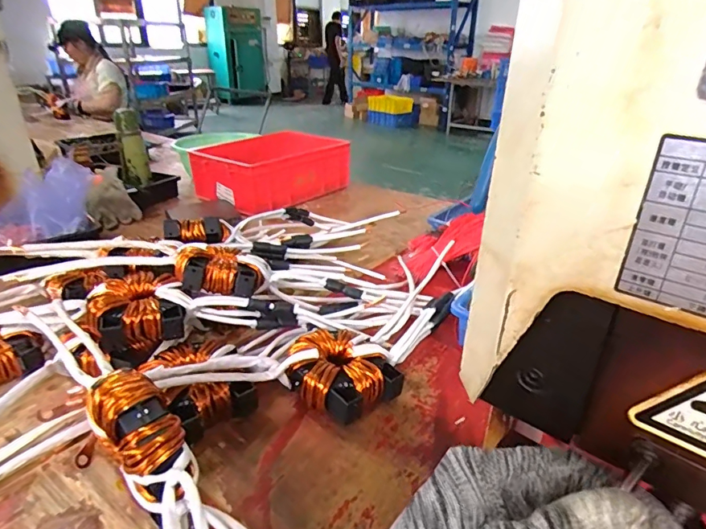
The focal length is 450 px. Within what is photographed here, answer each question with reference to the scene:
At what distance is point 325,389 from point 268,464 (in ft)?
0.340

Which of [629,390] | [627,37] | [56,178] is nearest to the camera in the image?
[627,37]

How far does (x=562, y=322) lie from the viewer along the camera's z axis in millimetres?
188

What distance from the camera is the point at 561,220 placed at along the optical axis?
158 mm

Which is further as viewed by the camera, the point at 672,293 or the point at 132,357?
the point at 132,357

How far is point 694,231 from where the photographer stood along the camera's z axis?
0.135 metres

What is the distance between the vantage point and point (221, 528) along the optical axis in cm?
38.0

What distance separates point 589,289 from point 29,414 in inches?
26.59

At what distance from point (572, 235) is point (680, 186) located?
34 mm

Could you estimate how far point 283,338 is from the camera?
0.640 meters

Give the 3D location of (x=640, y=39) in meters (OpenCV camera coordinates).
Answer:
(0.082, -0.064, 0.128)

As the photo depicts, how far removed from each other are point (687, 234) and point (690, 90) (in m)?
0.042

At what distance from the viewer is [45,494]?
1.532 feet

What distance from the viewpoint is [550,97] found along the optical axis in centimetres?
14.9

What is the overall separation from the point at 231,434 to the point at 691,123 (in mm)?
537

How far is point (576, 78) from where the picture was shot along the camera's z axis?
142mm

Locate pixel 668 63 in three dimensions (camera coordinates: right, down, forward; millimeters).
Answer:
(88, -56, 125)

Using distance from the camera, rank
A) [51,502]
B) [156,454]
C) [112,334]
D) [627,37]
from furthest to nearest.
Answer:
[112,334] > [51,502] > [156,454] > [627,37]

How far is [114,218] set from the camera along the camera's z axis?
112.0cm

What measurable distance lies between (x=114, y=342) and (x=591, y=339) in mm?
588

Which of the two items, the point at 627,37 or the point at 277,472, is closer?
the point at 627,37

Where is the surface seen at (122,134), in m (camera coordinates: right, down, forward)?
(-0.652, -0.367, 1.269)

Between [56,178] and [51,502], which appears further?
[56,178]
